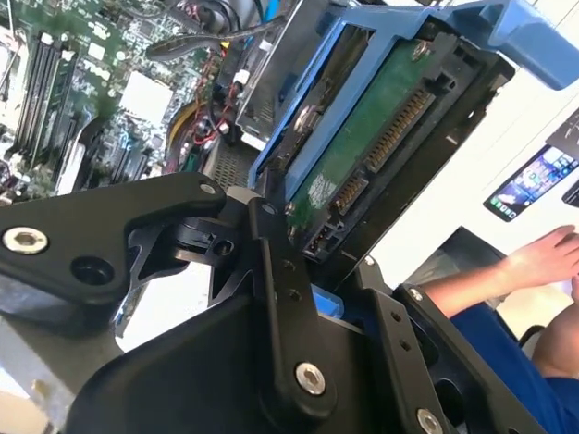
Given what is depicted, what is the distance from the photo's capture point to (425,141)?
0.100 m

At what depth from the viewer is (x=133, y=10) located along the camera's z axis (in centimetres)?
36.2

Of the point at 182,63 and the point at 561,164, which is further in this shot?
the point at 561,164

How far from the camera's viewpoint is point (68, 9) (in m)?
0.356

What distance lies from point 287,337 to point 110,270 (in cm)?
3.6

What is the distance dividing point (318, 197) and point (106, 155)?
399 mm

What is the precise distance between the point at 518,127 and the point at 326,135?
18.09 inches

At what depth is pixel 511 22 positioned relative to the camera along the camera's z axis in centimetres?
7.8

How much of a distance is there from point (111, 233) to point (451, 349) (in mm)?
92

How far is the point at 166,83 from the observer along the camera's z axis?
40.0 centimetres

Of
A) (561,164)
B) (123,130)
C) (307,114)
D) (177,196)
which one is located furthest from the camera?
(561,164)

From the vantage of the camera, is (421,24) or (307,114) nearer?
(421,24)

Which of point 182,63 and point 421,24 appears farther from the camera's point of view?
point 182,63

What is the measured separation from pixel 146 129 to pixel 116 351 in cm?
40.4

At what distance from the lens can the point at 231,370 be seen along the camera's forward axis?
0.224 feet

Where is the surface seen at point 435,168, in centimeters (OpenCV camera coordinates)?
(4.1, -1.3, 10.2)

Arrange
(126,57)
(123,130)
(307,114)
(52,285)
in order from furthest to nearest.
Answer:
(123,130)
(126,57)
(307,114)
(52,285)

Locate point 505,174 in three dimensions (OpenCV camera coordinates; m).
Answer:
(0.307, -0.061, 0.520)

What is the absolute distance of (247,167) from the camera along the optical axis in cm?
38.1

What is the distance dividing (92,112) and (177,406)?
43.4 cm

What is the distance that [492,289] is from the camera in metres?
0.741

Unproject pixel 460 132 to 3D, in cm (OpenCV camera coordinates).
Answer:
(4.5, -2.2, 9.7)

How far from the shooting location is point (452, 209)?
55.3 cm
